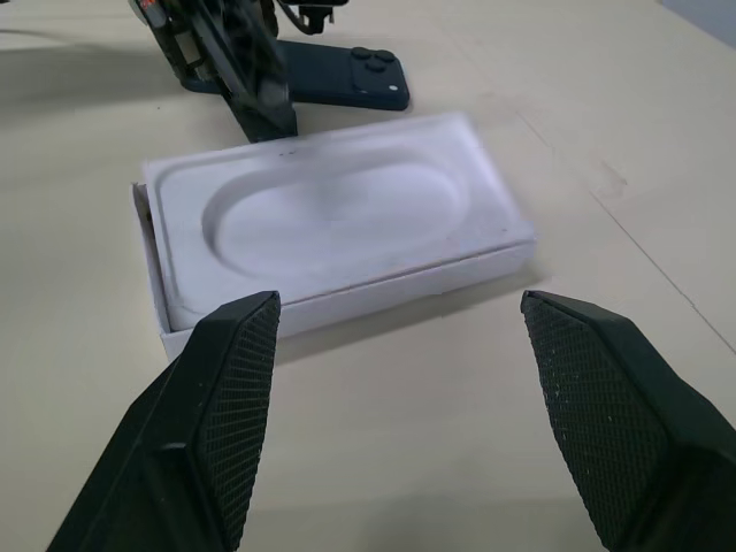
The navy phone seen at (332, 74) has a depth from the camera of 13 inches.
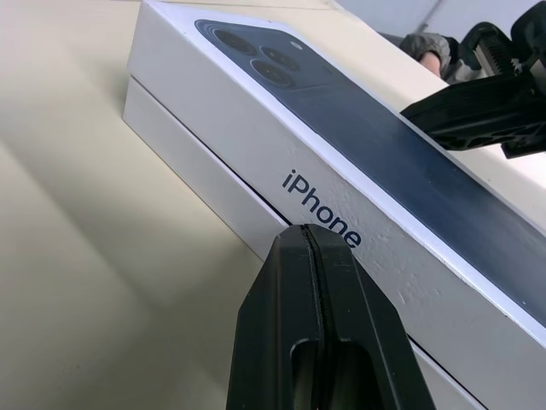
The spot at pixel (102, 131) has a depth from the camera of 5 inches.
